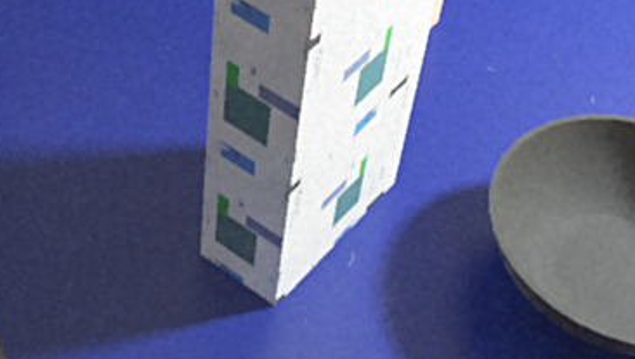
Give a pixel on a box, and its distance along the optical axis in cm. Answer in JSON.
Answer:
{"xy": [320, 47], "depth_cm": 43.0}

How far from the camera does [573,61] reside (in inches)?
26.30

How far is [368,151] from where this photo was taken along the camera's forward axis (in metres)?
0.538

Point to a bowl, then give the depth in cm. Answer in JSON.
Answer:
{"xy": [634, 234], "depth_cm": 58.6}

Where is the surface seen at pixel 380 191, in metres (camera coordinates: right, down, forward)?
(0.030, 0.006, 0.586)

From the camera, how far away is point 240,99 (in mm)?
467

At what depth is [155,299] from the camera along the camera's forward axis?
53.9cm

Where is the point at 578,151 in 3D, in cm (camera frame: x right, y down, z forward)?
(12.5, -1.4, 58.7)

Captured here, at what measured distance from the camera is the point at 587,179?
0.591 meters

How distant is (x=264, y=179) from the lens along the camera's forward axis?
489 mm

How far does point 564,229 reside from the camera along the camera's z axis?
584mm

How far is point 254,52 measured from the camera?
0.444m
